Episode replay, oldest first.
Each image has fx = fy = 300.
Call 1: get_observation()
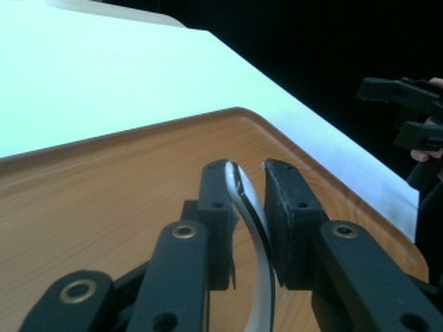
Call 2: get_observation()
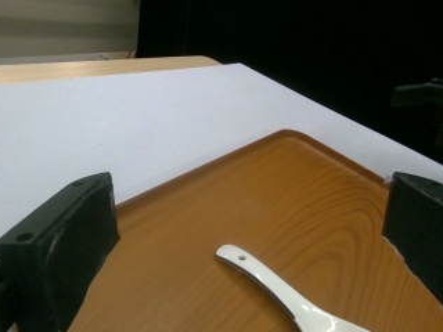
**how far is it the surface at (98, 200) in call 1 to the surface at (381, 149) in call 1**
My estimate is 46.4 inches.

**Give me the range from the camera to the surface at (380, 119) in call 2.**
Its depth is about 46.0 inches.

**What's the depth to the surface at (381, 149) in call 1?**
45.0 inches from the camera.

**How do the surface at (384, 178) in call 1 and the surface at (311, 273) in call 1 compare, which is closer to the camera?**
It looks like the surface at (311, 273) in call 1 is nearer.

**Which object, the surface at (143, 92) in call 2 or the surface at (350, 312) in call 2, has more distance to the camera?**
That would be the surface at (143, 92) in call 2.

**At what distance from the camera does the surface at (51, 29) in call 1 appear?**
The camera is 12.6 inches from the surface at (51, 29) in call 1.

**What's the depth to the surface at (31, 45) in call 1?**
It's about 11.1 inches away.

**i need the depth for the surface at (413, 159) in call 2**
Somewhere near 19.5 inches.

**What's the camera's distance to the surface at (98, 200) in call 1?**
Approximately 7.3 inches.

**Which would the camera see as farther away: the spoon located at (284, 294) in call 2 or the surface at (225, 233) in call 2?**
It's the surface at (225, 233) in call 2.

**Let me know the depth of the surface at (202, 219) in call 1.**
3.0 inches.

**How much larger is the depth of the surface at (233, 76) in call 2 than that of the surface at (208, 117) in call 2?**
6.9 inches more distance.

